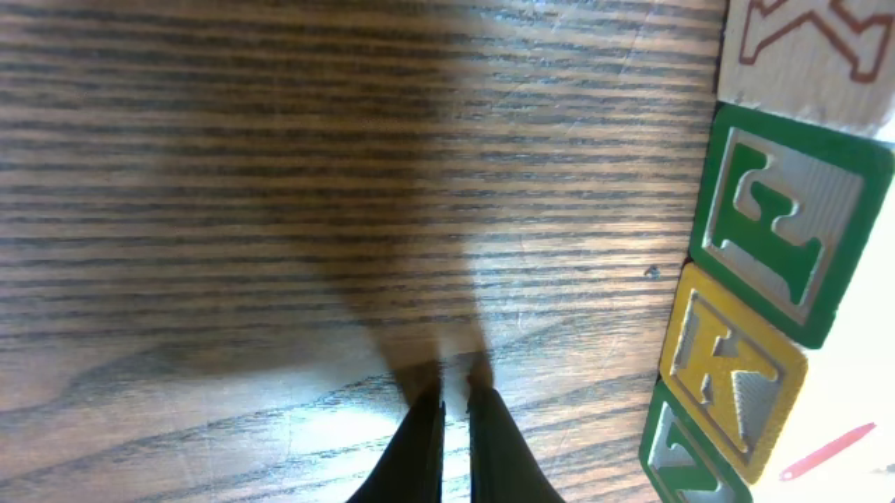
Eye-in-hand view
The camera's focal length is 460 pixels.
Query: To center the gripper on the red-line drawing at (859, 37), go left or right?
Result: right
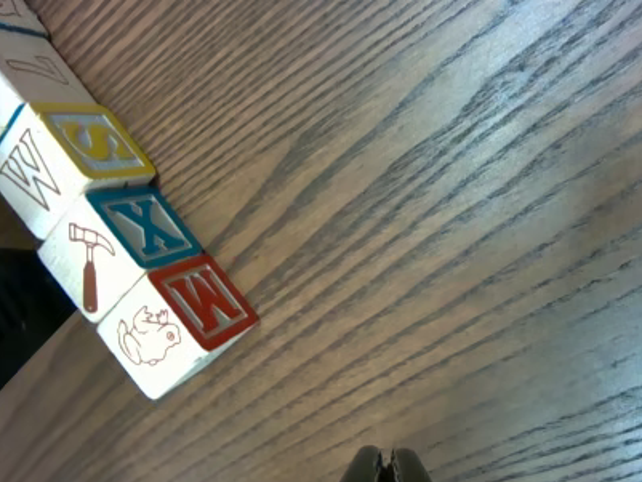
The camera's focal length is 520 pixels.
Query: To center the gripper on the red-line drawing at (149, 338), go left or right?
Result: left
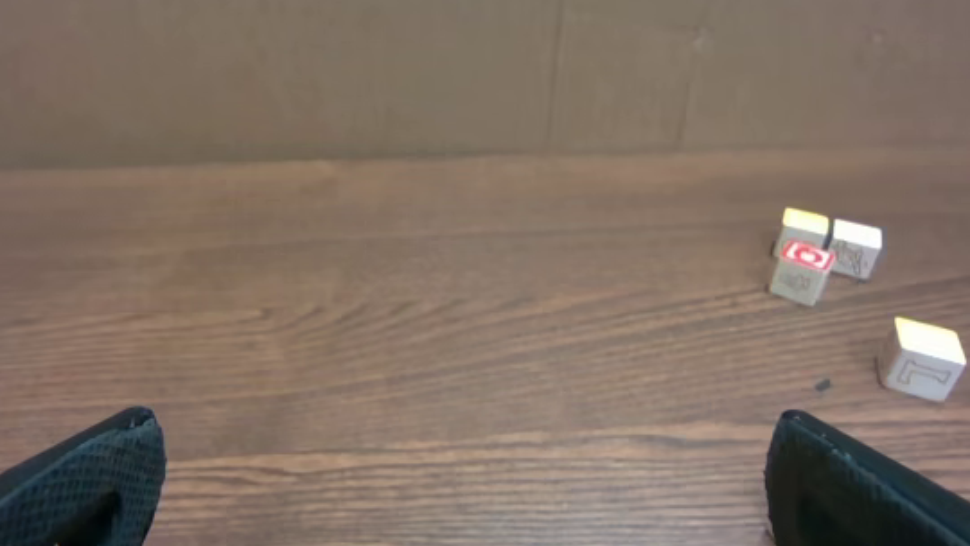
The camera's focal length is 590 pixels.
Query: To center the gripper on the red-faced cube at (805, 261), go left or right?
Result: right
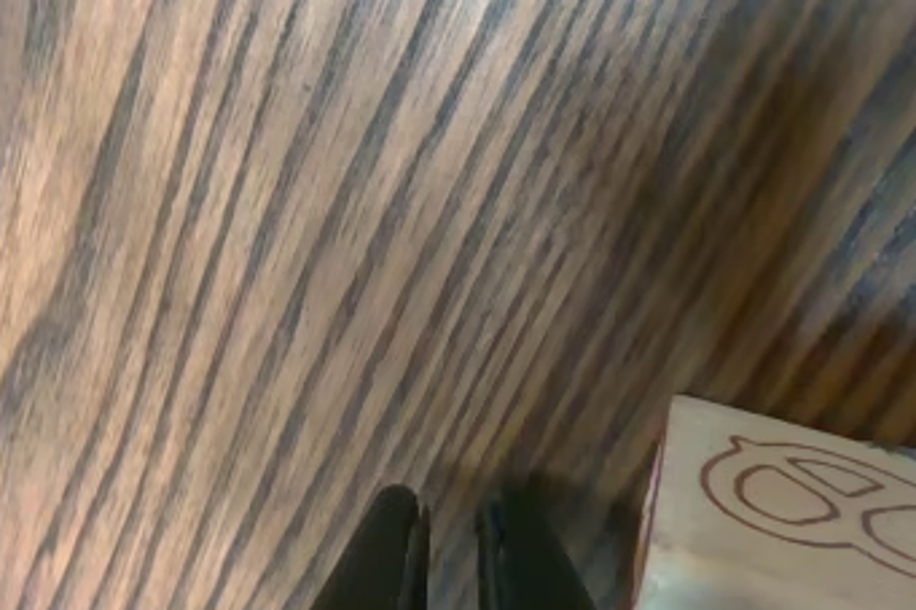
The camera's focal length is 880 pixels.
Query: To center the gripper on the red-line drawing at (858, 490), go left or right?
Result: right
